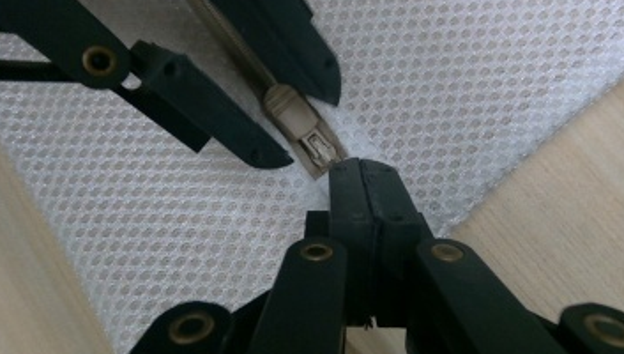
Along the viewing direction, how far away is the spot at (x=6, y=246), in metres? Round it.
0.12 m
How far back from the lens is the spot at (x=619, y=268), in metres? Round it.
0.11 m
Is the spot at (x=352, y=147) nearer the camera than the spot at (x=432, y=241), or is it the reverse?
the spot at (x=432, y=241)
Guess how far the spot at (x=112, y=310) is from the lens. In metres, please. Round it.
0.12 m
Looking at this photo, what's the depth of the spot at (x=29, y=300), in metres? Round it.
0.12 m
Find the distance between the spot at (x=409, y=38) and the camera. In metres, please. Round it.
0.12 m
